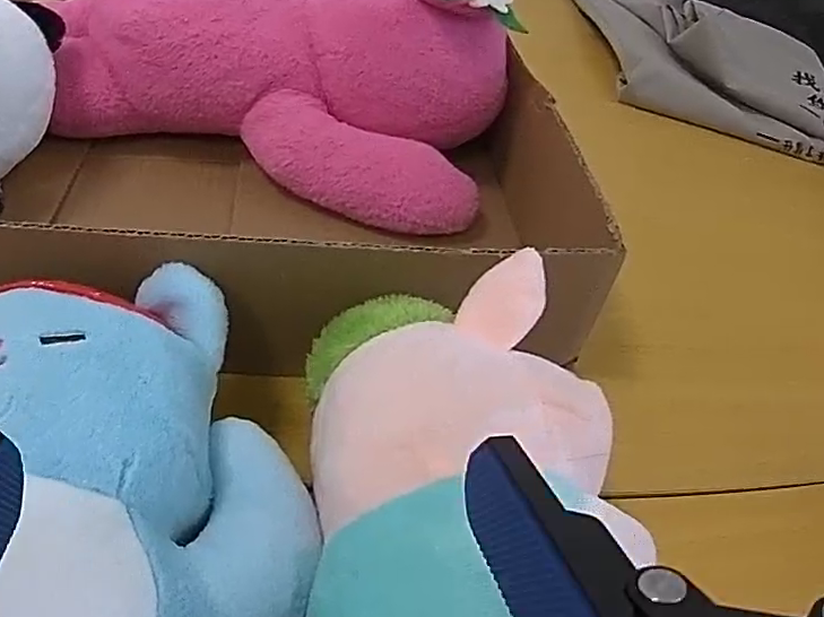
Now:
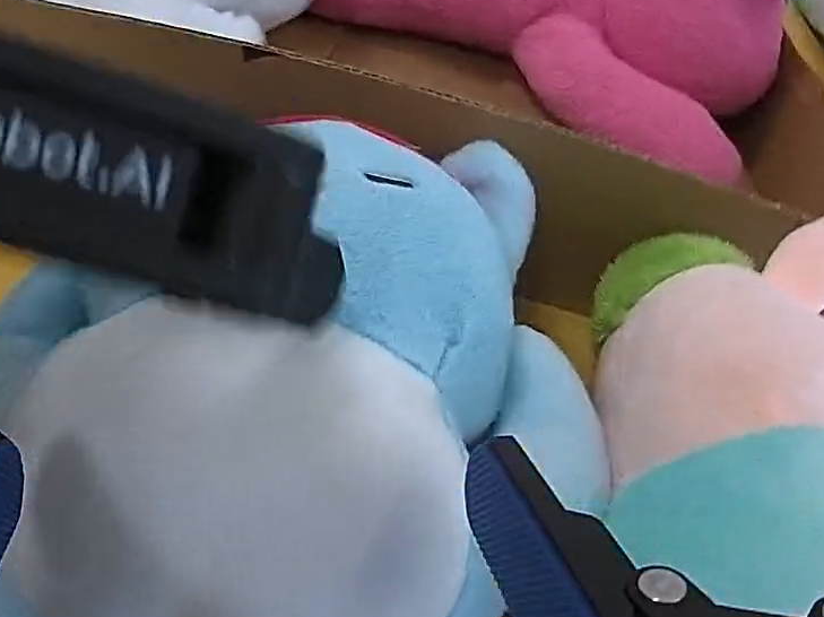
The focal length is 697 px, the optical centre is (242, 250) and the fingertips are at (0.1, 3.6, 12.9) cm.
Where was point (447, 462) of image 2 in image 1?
[135, 561]
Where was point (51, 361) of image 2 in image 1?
out of view
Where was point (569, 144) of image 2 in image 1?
[253, 246]
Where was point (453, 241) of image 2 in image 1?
[124, 377]
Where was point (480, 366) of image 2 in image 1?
[164, 475]
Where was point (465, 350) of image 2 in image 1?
[141, 468]
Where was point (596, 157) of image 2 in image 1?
[280, 252]
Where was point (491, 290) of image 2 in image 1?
[168, 408]
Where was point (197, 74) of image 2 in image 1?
out of view
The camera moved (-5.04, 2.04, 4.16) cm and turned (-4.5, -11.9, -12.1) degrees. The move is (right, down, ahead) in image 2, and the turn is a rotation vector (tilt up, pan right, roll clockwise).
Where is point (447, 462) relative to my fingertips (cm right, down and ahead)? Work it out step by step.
Match in image 1: (135, 561)
Lens distortion: too large to triangulate
Depth ≈ 13.2 cm
Right of the camera ≈ 4.1 cm
Down from the camera ≈ 4.3 cm
From the fingertips = (right, down, depth) - fingertips = (4.1, 4.3, 13.2) - (0.1, 3.6, 12.9) = (4.0, 0.7, 0.3) cm
Would the fingertips close on that exact spot? maybe
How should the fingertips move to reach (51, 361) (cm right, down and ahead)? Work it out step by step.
Match in image 1: out of view, so can't triangulate
Depth ≈ 15.4 cm
Right of the camera ≈ -4.4 cm
Down from the camera ≈ 2.5 cm
From the fingertips = (right, down, depth) - fingertips = (-4.4, 2.5, 15.4) - (0.1, 3.6, 12.9) = (-4.5, -1.1, 2.5) cm
Would the fingertips close on that exact spot? no
